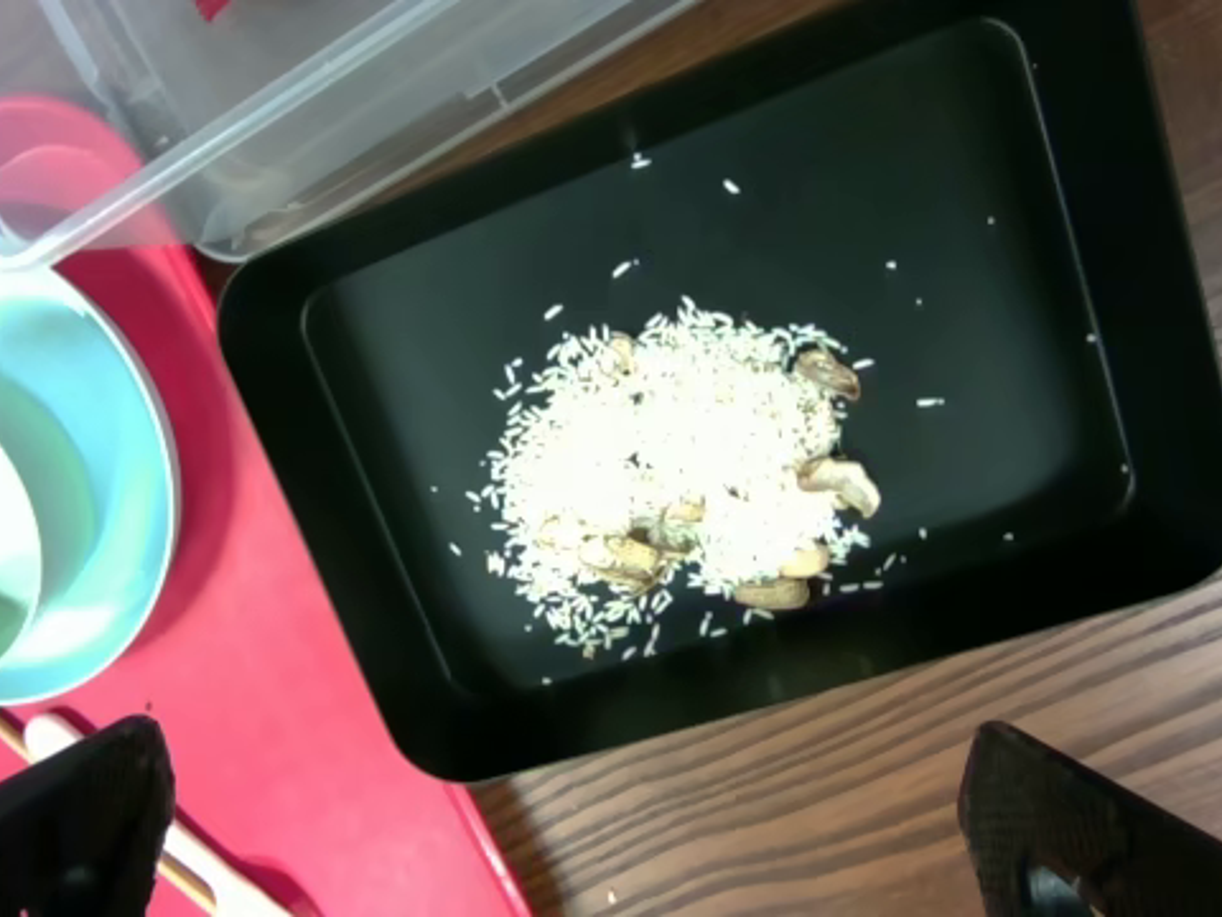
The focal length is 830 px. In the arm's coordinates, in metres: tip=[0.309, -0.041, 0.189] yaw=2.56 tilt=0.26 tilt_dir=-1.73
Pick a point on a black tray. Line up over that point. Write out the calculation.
Black tray: at (933, 128)
Where the gripper would land: (628, 450)
Error right in the image ≈ 0.091 m
Error up in the image ≈ 0.104 m
Image right, in the arm's axes = (cos(yaw), sin(yaw)) = (cos(2.56), sin(2.56)) = (-0.836, 0.549)
Image up, in the arm's axes = (-sin(yaw), cos(yaw)) = (-0.549, -0.836)
Move = error right · image right + error up · image up = 0.091 · (-0.836, 0.549) + 0.104 · (-0.549, -0.836) = (-0.133, -0.037) m
Goal = tip + move = (0.309, -0.041) + (-0.133, -0.037) = (0.176, -0.078) m
Length of the move = √((-0.133)² + (-0.037)²) = 0.138 m
Lined up to begin with (within 0.02 m)? 0.138 ≥ 0.02, so no
